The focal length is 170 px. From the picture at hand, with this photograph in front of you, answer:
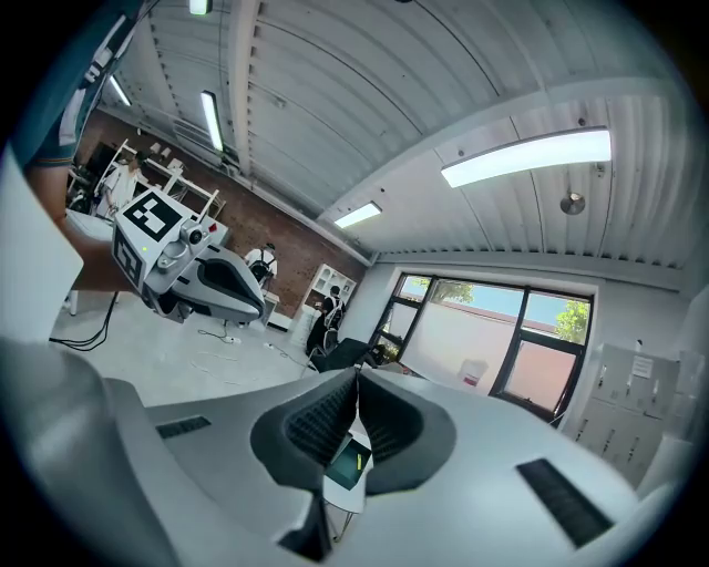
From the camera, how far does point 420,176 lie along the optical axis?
8.230 feet

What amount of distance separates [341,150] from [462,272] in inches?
157.69

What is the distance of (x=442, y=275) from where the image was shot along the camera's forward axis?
15.374 feet

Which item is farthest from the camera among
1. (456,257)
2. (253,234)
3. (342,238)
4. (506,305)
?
(342,238)

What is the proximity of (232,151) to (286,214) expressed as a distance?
282.3cm

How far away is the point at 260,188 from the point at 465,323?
7.305m

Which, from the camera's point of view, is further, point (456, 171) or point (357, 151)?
point (357, 151)

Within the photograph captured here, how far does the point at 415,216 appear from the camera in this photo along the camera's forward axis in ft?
11.869

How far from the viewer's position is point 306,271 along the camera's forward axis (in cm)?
617.6

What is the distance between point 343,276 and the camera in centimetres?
652.8

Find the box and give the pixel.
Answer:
(345, 465)

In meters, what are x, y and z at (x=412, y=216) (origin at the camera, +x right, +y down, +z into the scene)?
(1.347, -1.596, 3.666)

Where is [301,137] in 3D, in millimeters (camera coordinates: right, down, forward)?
(-1093, -2967, 2644)

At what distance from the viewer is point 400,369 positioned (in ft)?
12.568

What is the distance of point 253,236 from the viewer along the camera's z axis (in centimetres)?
516.4

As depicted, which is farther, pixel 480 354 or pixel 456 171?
pixel 480 354

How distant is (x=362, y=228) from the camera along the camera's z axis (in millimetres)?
5434

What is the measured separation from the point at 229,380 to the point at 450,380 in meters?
4.519
